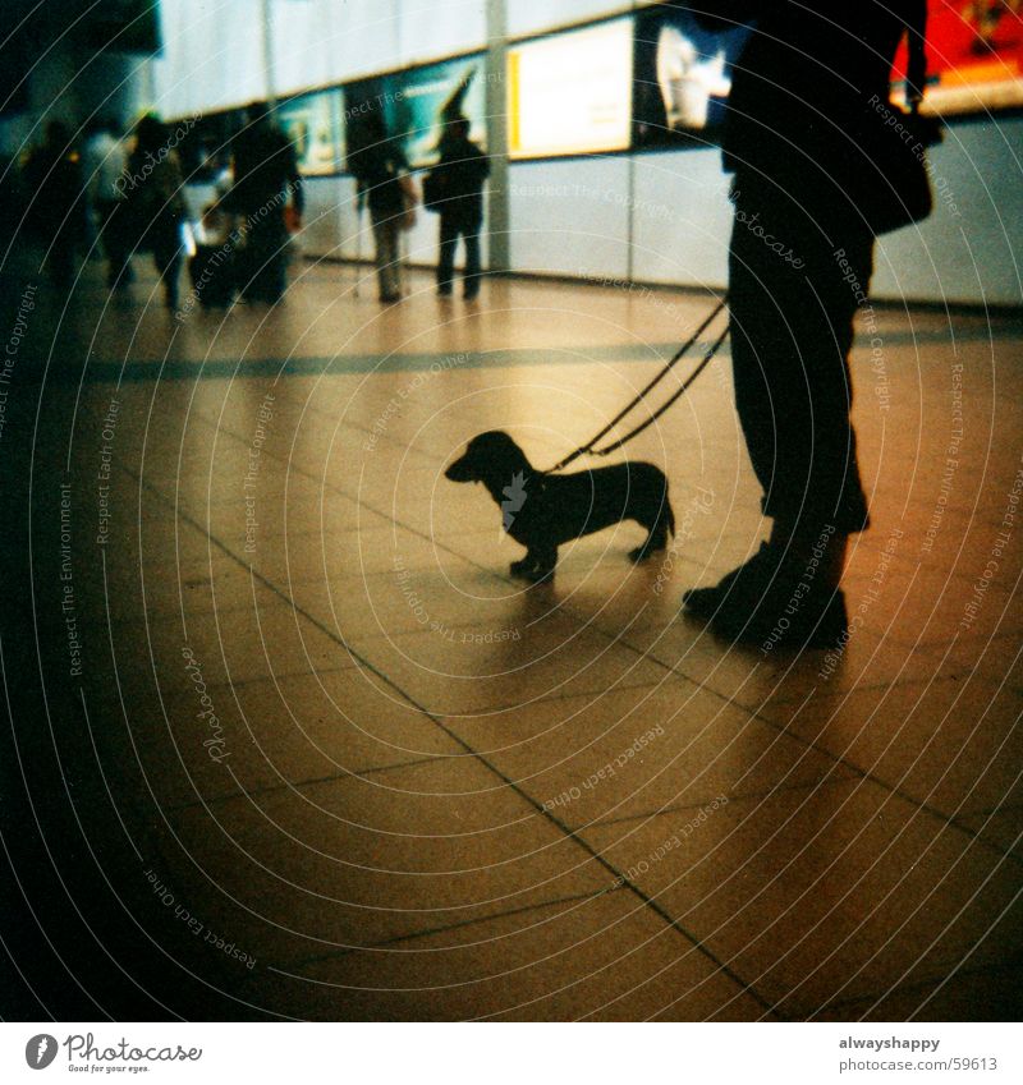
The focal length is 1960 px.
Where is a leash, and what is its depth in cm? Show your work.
Position in the image: (648, 390)
Edges: (551, 470), (726, 303)
Size in pixels = √((726 − 551)² + (470 − 303)²) = 242 px
True size ≈ 43.1 cm
Depth = focal length × true size / size in pixels = 1960 × 43.1 / 242 = 349.1 cm
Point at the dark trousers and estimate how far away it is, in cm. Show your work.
Position in the image: (798, 354)
Edges: (778, 191), (813, 530)
Size in pixels = √((813 − 778)² + (530 − 191)²) = 341 px
True size ≈ 61.4 cm
Depth = focal length × true size / size in pixels = 1960 × 61.4 / 341 = 352.9 cm
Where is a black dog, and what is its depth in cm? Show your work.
Position in the image: (564, 501)
Edges: (444, 473), (674, 522)
Size in pixels = √((674 − 444)² + (522 − 473)²) = 235 px
True size ≈ 42.2 cm
Depth = focal length × true size / size in pixels = 1960 × 42.2 / 235 = 352.0 cm
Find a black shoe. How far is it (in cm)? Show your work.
Position in the image: (773, 605)
Edges: (684, 594), (845, 615)
Size in pixels = √((845 − 684)² + (615 − 594)²) = 162 px
True size ≈ 29.8 cm
Depth = focal length × true size / size in pixels = 1960 × 29.8 / 162 = 360.5 cm
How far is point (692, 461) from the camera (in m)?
3.53
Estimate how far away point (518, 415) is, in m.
3.46
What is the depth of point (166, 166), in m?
3.20
